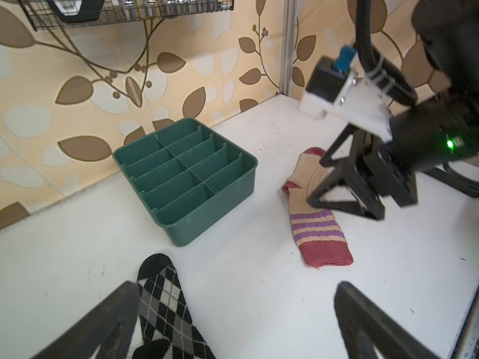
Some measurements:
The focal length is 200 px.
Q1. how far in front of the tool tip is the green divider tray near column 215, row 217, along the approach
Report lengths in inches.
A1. 11.0in or so.

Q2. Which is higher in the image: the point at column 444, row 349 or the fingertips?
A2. In the image, the fingertips appear higher than the point at column 444, row 349.

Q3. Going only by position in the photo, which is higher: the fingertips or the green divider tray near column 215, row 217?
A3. In the photo, the green divider tray near column 215, row 217 appears higher than the fingertips.

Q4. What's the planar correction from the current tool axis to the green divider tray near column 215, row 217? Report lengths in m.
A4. You'd move 0.043m left and 0.165m down.

